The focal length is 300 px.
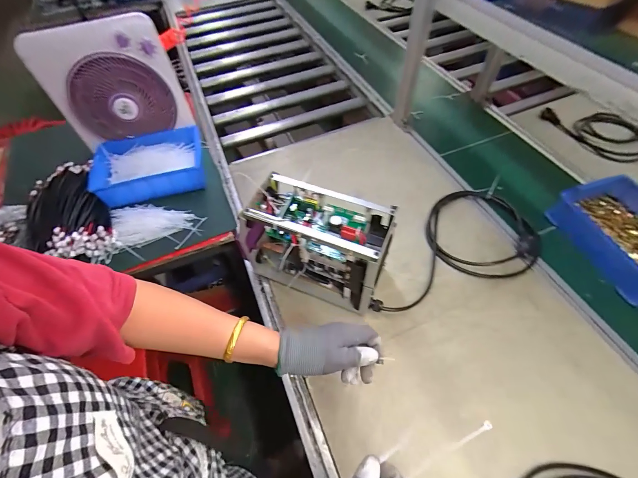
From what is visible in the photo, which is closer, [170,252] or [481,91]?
[170,252]

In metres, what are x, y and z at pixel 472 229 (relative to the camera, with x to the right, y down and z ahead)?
(0.391, -0.024, 0.757)

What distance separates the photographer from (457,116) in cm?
116.6

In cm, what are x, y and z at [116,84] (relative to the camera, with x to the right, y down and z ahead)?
(-55.8, -42.7, 82.2)

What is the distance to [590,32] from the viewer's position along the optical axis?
59.0 cm

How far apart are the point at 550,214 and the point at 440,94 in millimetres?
671

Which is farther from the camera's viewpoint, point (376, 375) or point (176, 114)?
point (176, 114)

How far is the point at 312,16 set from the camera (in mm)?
1712

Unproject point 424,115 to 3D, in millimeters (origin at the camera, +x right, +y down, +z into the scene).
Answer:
(374, -437, 1052)

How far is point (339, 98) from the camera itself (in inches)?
48.39

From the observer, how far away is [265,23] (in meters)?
1.75

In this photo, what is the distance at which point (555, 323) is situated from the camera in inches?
25.11

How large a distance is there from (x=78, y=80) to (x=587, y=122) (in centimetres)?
157.5

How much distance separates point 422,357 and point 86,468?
1.905ft

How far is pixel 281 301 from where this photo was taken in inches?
28.69

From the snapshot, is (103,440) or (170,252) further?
(170,252)

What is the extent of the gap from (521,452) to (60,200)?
1.29 metres

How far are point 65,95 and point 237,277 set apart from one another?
724 millimetres

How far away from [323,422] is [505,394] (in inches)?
14.32

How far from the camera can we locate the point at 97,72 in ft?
2.58

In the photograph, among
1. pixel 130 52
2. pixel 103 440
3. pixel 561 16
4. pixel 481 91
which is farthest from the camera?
pixel 481 91

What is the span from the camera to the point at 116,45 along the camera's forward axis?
0.74 m

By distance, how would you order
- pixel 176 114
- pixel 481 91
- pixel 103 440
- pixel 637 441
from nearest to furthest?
1. pixel 103 440
2. pixel 637 441
3. pixel 176 114
4. pixel 481 91
